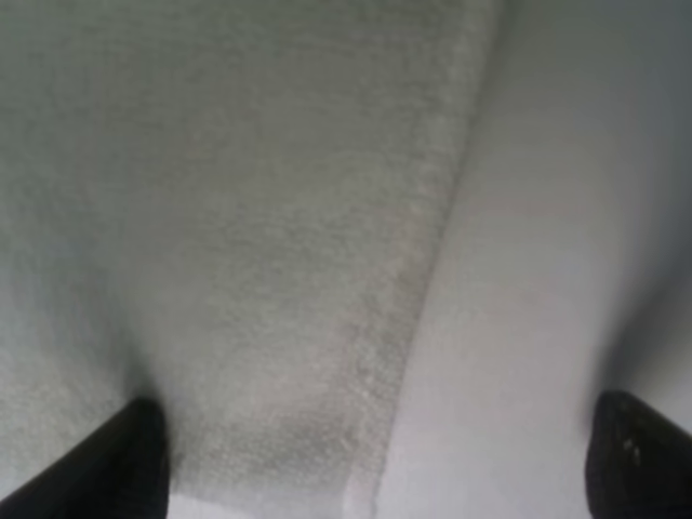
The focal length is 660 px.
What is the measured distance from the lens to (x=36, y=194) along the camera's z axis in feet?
0.35

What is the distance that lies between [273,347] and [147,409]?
25 millimetres

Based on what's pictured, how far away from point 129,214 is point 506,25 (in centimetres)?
6.4

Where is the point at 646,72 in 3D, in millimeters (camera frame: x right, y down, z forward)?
(42, -26, 94)

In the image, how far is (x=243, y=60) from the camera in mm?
96

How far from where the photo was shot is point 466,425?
4.82 inches

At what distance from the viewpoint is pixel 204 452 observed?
0.423 feet

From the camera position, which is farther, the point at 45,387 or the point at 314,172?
the point at 45,387

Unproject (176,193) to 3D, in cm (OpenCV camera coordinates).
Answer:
(-2.7, -1.0, 10.5)

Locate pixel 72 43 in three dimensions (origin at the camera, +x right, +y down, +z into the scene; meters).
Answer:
(-0.039, -0.031, 0.096)

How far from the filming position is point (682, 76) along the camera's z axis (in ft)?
0.31

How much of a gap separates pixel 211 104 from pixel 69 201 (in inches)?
1.16

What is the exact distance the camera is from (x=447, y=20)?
0.301ft

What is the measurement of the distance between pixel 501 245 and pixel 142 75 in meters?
0.06

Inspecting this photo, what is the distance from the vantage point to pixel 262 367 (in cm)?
11.9

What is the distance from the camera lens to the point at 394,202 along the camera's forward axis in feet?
0.34

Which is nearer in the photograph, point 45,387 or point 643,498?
point 643,498

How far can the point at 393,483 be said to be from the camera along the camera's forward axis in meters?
0.13

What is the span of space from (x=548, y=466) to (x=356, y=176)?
0.07 meters

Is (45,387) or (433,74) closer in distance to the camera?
(433,74)
